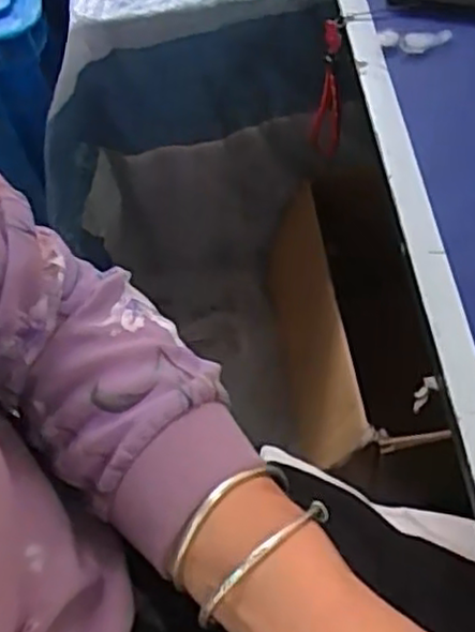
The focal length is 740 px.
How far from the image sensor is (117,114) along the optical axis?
2.097 ft

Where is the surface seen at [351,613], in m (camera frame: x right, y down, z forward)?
(0.042, 0.106, 0.289)

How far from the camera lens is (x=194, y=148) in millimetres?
662

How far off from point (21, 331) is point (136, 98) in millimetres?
327

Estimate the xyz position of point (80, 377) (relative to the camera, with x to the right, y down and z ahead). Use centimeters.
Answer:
(-7.5, 2.8, 36.8)

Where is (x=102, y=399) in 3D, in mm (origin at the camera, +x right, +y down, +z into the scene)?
(-63, 37, 361)

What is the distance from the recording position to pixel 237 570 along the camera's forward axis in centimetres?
31.9

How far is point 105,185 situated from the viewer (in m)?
0.70

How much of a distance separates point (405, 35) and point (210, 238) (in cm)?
35.6

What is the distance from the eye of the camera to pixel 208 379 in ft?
1.22

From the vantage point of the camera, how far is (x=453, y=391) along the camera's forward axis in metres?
0.37

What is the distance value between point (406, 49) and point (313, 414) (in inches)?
13.76

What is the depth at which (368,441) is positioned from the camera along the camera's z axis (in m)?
0.62

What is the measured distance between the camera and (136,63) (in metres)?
0.58

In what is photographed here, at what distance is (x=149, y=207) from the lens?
28.99 inches

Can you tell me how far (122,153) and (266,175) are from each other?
13.6 centimetres
